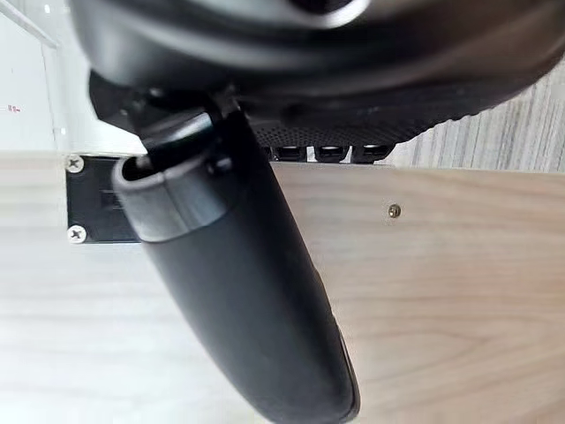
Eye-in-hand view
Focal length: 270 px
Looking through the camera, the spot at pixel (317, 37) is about 4.2 centimeters away.
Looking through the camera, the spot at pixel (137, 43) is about 4.2 centimeters away.
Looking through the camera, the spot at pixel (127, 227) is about 12.4 centimeters away.
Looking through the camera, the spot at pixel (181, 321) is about 14.1 centimeters away.
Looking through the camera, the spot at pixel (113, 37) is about 4.1 centimeters away.
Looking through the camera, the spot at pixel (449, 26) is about 4.1 centimeters away.
